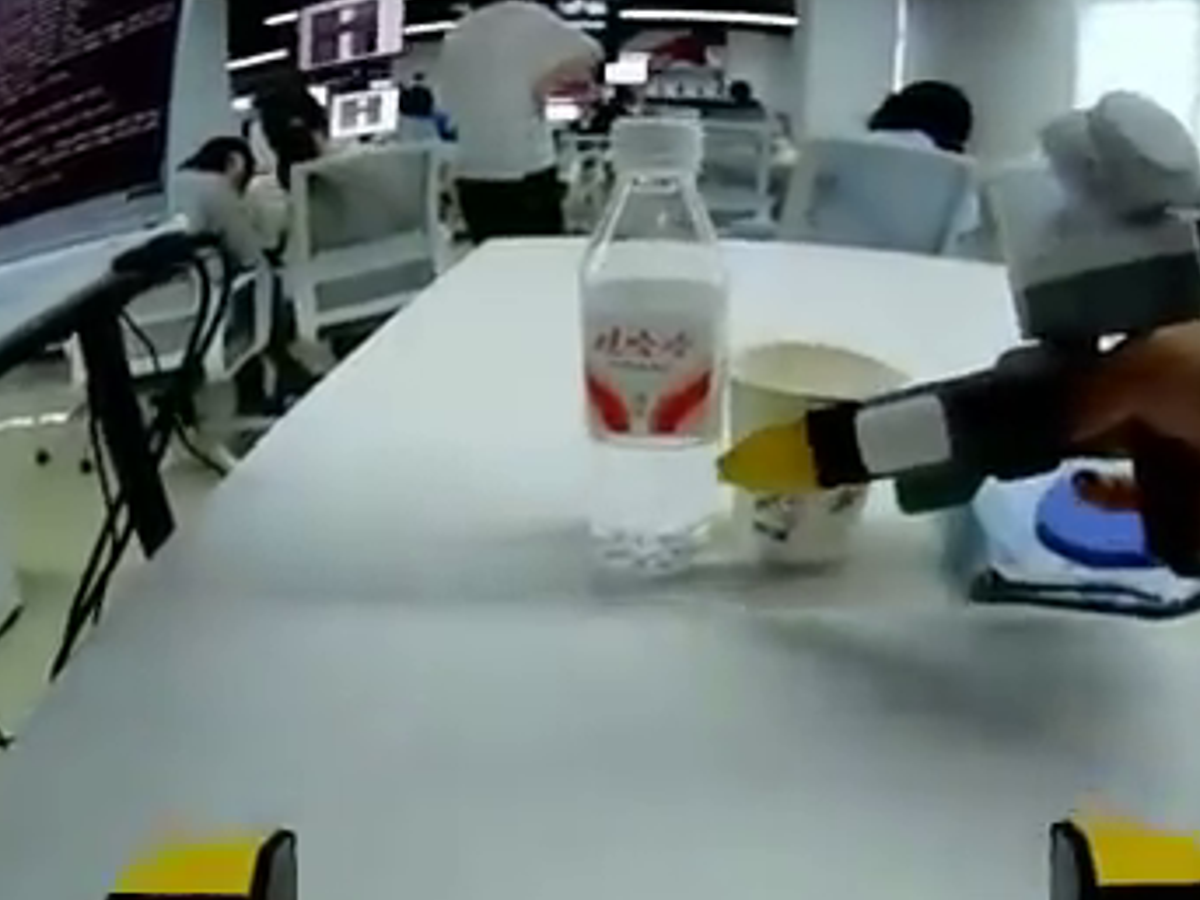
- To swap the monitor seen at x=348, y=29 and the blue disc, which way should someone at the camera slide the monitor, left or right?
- right
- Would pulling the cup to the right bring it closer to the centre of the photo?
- no
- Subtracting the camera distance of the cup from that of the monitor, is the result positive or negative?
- positive
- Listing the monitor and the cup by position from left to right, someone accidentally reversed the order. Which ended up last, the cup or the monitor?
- the monitor
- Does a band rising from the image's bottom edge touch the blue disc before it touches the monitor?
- yes
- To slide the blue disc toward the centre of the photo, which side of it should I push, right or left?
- right
